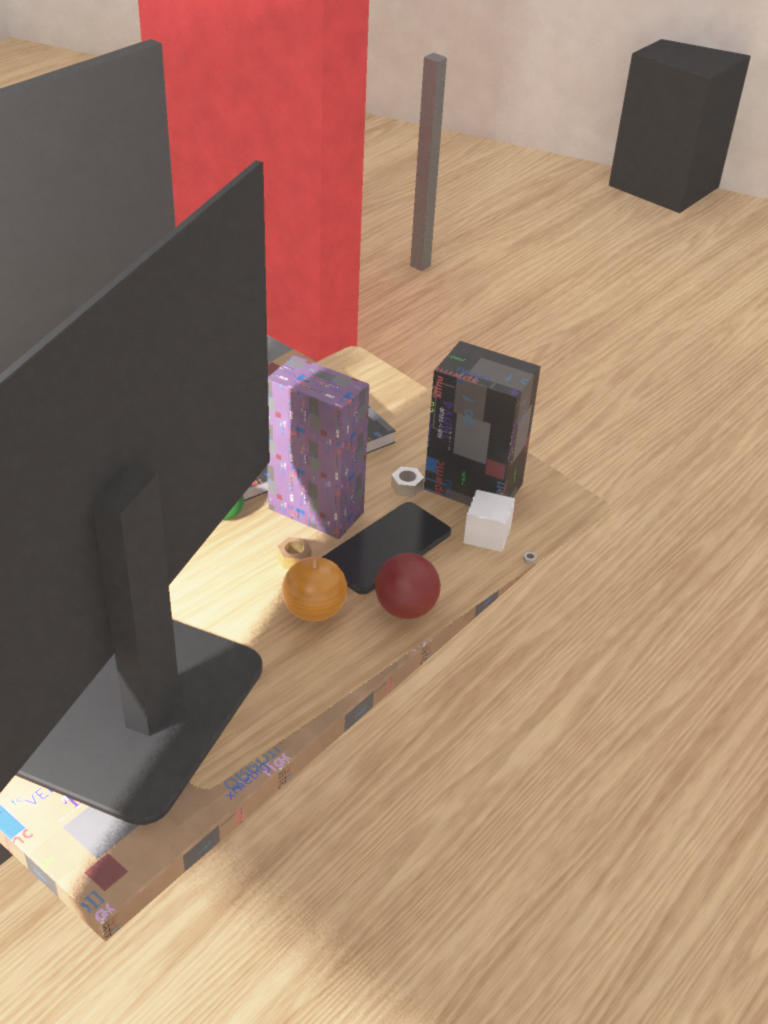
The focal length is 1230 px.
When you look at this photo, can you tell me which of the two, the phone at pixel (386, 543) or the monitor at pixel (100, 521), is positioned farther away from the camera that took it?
phone

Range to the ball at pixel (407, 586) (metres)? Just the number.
1.21

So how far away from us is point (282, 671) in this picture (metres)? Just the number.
1.20

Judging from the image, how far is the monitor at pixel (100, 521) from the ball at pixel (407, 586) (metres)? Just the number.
0.36

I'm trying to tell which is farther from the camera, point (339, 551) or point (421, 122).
point (421, 122)

